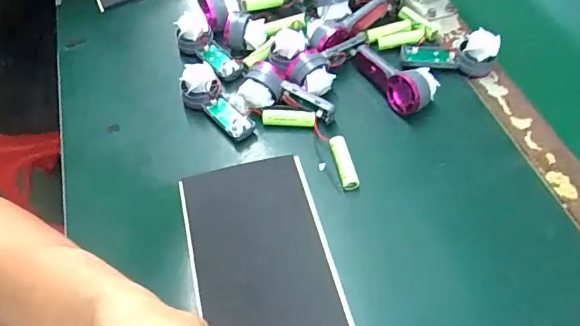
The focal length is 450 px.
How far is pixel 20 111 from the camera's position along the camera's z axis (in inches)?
30.03

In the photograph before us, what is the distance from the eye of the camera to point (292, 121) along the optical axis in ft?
1.413

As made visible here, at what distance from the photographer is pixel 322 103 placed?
42.0cm

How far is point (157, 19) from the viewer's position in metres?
0.536

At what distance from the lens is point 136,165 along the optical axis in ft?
1.397

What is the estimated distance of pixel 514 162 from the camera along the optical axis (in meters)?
0.405

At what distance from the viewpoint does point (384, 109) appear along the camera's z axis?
44.4 centimetres

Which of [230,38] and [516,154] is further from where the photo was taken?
[230,38]

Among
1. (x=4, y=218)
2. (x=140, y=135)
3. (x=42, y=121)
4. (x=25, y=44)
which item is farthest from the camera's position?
(x=42, y=121)

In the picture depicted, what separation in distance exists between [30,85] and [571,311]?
774 mm

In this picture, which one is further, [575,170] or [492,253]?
[575,170]

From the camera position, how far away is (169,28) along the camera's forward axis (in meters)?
0.524

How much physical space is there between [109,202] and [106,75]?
14.7cm

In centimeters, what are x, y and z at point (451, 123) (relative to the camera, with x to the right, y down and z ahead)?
(15.3, -3.8, 43.0)

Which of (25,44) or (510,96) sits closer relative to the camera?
(510,96)

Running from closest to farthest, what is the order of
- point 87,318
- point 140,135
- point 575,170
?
point 87,318 < point 575,170 < point 140,135

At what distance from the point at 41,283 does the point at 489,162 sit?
1.165 ft

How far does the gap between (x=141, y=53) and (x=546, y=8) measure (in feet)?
1.409

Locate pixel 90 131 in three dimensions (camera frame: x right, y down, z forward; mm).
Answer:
(-196, -31, 447)

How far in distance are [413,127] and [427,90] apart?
0.036 m

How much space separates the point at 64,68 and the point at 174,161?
0.191 m

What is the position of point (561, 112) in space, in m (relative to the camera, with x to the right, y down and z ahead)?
(0.308, -0.058, 0.516)

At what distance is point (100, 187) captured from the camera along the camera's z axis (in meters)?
0.425
